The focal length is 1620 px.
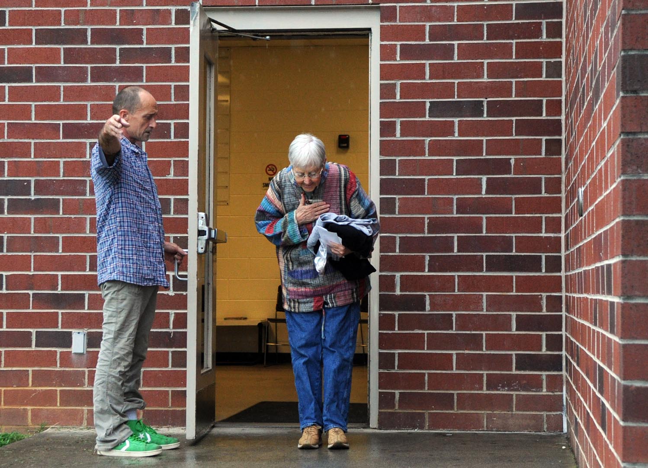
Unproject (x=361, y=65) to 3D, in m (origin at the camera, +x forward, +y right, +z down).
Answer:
(18.70, 0.43, -1.95)

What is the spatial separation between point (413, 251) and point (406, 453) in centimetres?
159

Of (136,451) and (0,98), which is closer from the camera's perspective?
(136,451)

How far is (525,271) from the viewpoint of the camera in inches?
359

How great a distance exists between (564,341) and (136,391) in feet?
8.03

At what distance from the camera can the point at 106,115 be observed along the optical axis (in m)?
9.62

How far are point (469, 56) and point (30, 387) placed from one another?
3192 mm

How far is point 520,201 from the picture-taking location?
9.15 meters

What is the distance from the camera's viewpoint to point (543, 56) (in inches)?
361

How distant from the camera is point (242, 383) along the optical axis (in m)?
14.2

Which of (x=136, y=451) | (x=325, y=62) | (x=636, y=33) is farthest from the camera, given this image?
(x=325, y=62)

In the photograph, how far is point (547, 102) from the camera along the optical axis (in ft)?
30.0

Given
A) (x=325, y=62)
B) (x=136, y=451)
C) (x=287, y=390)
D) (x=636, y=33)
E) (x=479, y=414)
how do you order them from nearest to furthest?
1. (x=636, y=33)
2. (x=136, y=451)
3. (x=479, y=414)
4. (x=287, y=390)
5. (x=325, y=62)

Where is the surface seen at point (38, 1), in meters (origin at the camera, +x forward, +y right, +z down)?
(9.66, -1.70, -1.38)

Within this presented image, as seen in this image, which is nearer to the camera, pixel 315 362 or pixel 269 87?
pixel 315 362

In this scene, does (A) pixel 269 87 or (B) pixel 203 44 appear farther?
(A) pixel 269 87

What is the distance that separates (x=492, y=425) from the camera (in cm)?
908

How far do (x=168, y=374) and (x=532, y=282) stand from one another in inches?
85.1

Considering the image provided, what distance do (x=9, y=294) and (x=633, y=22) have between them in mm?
5791

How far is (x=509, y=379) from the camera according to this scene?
9086mm

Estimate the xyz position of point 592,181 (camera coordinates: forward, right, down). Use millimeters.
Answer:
(6199, 1025, -202)

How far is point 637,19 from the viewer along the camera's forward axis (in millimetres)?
4535

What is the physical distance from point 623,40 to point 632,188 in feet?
1.38
